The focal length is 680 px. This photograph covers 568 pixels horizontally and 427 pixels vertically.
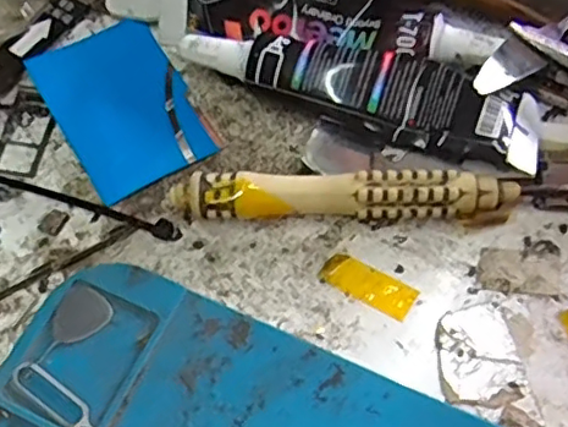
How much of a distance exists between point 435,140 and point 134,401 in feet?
0.351

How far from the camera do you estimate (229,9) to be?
215mm

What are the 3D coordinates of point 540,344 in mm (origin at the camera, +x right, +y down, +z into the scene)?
(66, 34, 171)

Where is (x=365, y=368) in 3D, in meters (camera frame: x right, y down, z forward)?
(0.021, 0.040, 0.172)

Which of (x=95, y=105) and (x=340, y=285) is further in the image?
(x=95, y=105)

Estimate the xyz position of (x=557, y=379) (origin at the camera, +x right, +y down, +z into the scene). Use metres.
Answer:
(0.069, 0.042, 0.166)

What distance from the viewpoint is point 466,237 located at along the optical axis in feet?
0.612

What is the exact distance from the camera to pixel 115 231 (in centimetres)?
19.7

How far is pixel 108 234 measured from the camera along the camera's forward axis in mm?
197

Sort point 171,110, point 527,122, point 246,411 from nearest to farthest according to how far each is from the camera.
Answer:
point 246,411 < point 527,122 < point 171,110

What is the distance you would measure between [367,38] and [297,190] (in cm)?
5.7

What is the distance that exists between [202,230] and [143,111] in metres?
0.045

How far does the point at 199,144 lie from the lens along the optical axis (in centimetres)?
20.8

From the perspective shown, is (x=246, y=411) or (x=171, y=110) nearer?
(x=246, y=411)

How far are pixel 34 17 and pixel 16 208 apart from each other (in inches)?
2.69

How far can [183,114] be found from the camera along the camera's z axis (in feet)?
0.700

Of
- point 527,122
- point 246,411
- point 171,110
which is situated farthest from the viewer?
point 171,110

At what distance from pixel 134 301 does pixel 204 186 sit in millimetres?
36

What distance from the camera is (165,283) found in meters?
0.187

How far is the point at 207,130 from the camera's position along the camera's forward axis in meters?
0.211

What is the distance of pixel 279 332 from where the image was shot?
17.8cm

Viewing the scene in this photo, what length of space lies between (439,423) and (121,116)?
0.129 m

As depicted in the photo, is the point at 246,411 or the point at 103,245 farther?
the point at 103,245
